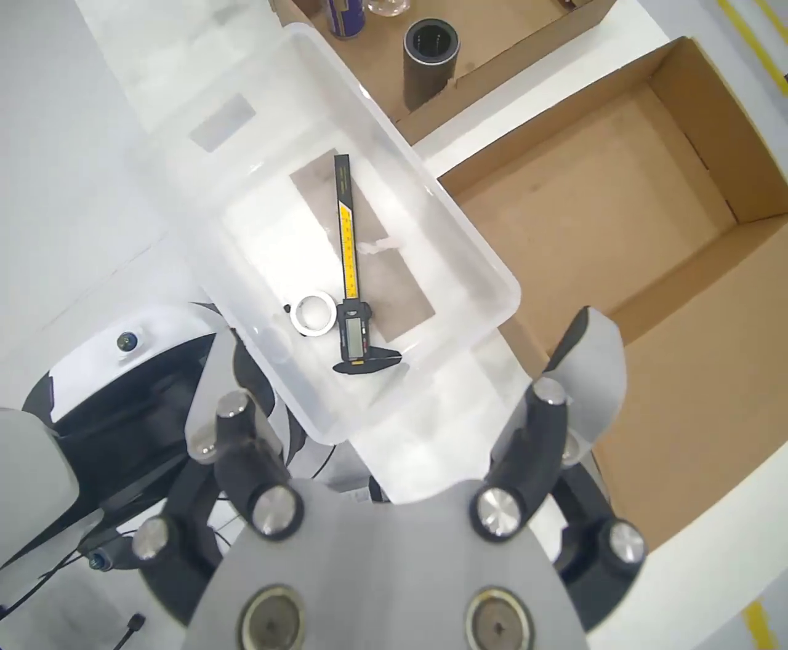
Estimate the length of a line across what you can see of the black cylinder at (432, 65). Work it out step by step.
Physical size ≈ 4.8 cm
Opposite edges: (402, 64), (455, 66)
Apparent size = √((455 − 402)² + (66 − 64)²) = 53 px
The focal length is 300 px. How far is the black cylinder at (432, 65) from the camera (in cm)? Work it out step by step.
Depth = focal length × physical size / apparent size = 300 × 4.8 / 53 = 27.2 cm
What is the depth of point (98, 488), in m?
0.596
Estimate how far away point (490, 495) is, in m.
0.057
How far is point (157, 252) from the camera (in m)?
1.043
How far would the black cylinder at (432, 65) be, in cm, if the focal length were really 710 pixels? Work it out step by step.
Depth = focal length × physical size / apparent size = 710 × 4.8 / 53 = 64.3 cm
